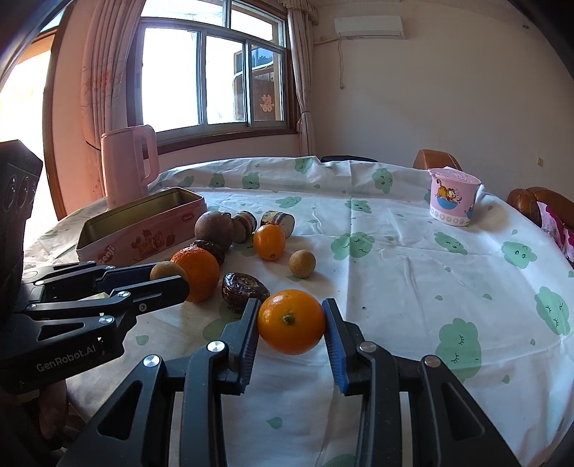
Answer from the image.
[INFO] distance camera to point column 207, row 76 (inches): 49.7
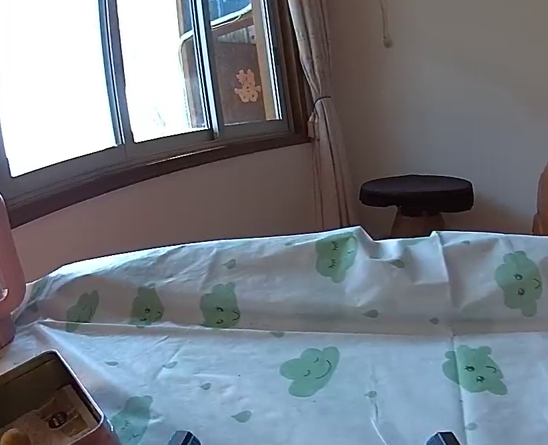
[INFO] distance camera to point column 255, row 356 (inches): 13.0
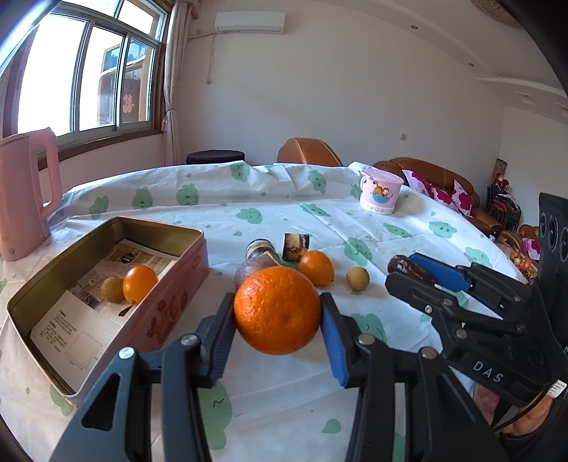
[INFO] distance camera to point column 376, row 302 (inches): 8.3
